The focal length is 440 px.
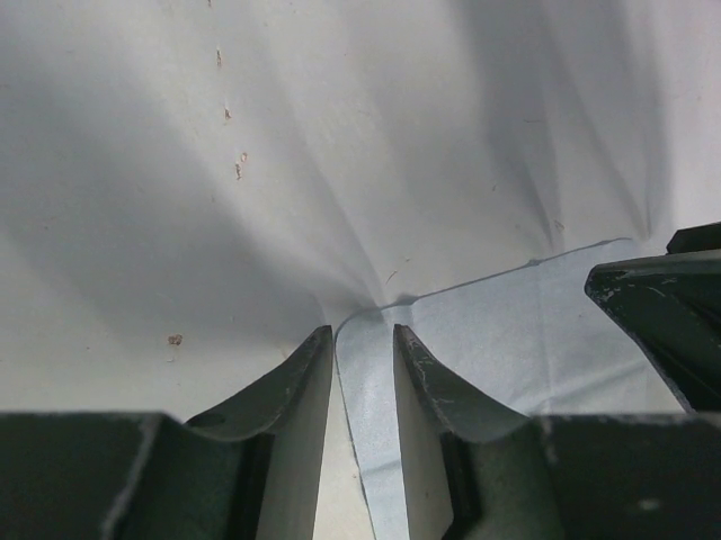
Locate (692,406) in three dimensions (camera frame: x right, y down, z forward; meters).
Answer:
(0.097, 0.039, 0.129)

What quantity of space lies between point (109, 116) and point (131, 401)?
0.281 feet

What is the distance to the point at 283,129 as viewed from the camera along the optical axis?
13.2 centimetres

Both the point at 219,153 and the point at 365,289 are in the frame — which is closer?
the point at 219,153

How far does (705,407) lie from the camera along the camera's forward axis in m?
0.127

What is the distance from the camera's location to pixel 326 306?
15.0cm

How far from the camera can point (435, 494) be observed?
0.201 ft

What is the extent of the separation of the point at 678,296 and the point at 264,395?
123 mm

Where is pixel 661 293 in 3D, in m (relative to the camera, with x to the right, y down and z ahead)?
(0.092, 0.006, 0.134)

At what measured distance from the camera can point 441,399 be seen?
0.083m

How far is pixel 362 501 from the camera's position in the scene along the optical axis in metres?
0.173

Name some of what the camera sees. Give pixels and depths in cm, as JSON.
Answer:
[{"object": "cloth", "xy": [506, 325], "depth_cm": 17.3}]

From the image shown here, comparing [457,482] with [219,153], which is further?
[219,153]

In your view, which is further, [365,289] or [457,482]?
[365,289]

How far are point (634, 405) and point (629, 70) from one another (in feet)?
0.482

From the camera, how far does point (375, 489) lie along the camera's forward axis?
174 millimetres

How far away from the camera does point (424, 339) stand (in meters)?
0.164

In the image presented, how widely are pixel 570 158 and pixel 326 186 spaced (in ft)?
0.307
